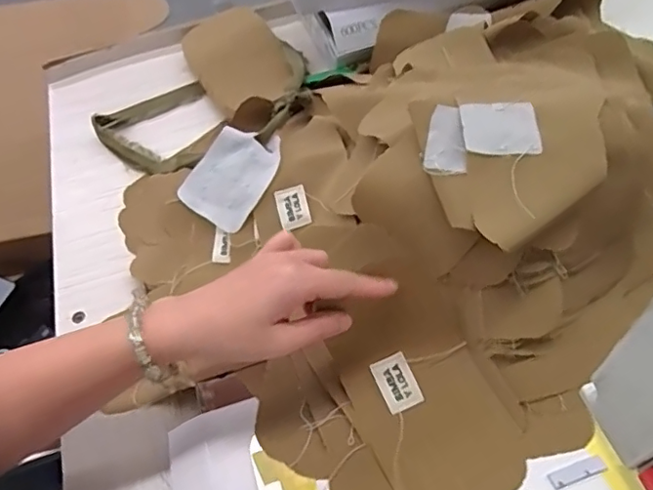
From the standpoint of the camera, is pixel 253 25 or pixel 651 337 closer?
pixel 651 337

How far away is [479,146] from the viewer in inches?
15.89

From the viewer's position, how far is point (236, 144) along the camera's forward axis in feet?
1.754

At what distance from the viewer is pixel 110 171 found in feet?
1.998

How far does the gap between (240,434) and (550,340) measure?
9.46 inches

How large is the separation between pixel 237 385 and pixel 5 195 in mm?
533

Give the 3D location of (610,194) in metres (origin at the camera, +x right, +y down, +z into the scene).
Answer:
(0.206, -0.036, 0.416)

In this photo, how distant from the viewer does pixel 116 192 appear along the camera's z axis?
1.942ft

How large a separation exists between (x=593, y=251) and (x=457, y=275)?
0.337 ft

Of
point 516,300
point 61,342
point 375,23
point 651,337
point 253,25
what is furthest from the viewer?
point 253,25

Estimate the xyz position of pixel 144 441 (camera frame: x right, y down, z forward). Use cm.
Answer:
(-14.4, 15.6, 44.1)

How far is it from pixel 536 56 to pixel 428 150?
0.817 feet

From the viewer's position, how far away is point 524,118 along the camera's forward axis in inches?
16.14

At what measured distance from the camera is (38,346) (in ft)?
1.226

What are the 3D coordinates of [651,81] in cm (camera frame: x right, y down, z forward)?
(32.4, -16.3, 57.4)

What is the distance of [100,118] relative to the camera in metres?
0.627

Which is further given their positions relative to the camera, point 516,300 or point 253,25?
point 253,25

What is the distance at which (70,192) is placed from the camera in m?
0.602

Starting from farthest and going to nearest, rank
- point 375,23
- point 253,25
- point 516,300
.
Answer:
point 253,25
point 375,23
point 516,300

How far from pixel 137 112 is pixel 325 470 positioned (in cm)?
46.7

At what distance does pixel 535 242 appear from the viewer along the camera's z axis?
15.47 inches

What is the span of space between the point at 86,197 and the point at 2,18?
14.46 inches

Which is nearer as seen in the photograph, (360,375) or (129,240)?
(360,375)
